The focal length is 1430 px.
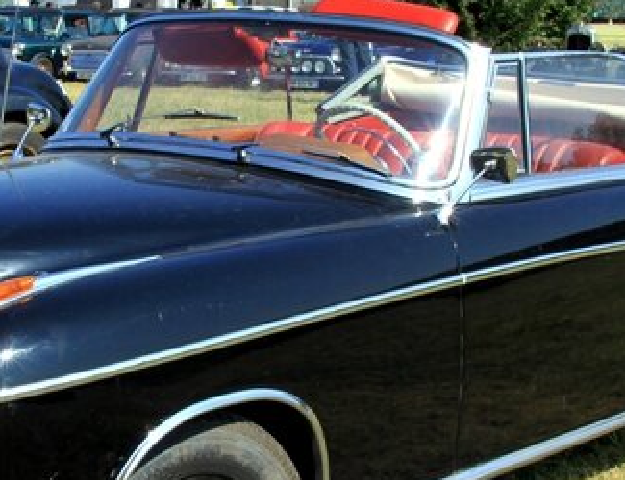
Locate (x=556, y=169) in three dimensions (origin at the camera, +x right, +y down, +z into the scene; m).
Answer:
(0.75, -0.22, 4.53)

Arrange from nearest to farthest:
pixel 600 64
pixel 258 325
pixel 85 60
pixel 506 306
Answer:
pixel 258 325 < pixel 506 306 < pixel 600 64 < pixel 85 60

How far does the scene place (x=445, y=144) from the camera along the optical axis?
418 centimetres

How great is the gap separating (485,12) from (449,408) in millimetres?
10940

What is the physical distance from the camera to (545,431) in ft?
14.1

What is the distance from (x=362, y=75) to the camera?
4.36 meters

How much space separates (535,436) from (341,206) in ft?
3.13

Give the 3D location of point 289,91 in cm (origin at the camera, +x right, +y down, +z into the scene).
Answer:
(-7, -46, 449)

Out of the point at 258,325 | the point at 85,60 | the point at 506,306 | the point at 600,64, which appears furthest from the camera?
the point at 85,60

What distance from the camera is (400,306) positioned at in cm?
377

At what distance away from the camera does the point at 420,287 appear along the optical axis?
3.82 meters

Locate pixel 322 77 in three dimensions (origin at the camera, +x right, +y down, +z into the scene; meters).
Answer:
(0.03, -0.50, 4.42)

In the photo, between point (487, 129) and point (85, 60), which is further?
point (85, 60)

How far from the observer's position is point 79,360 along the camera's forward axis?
3042mm

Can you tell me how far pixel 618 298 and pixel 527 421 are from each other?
56cm

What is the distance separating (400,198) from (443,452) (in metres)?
0.71

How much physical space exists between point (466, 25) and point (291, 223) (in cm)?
1113

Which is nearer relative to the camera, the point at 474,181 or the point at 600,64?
the point at 474,181

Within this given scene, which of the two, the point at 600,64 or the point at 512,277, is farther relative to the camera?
the point at 600,64

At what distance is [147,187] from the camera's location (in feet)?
13.0

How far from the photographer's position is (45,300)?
122 inches

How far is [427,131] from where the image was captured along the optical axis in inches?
166

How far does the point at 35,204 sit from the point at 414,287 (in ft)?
3.36
